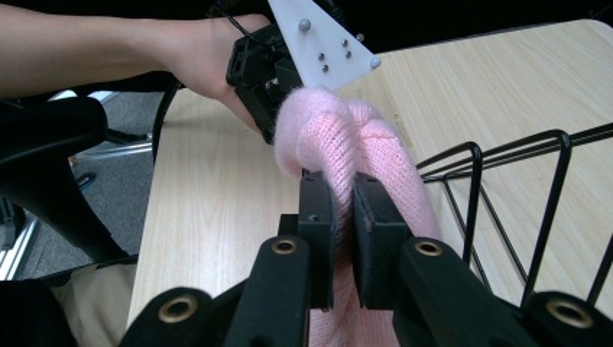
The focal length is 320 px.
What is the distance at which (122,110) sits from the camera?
1422 millimetres

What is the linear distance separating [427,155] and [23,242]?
4.444 feet

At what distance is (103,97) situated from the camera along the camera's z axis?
56.49 inches

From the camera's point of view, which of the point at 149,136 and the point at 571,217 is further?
the point at 149,136

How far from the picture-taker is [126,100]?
4.781ft

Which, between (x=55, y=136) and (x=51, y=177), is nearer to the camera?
(x=55, y=136)

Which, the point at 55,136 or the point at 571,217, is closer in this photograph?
the point at 571,217

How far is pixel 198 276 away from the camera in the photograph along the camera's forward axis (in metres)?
0.281

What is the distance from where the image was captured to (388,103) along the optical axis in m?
0.376

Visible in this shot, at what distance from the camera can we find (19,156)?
0.329 meters

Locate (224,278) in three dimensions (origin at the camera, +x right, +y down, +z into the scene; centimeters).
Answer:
(-7.2, 9.3, 27.8)

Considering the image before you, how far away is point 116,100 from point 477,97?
5.147 ft

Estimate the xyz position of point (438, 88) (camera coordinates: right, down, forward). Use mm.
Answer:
(163, -104, 384)

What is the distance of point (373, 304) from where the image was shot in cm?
8.0

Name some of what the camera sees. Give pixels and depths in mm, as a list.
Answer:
- cloth (362, 152): 115 mm
- rack (506, 195): 297 mm

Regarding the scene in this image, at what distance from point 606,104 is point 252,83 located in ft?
1.288

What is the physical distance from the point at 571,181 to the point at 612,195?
32 millimetres

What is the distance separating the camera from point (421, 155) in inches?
12.95
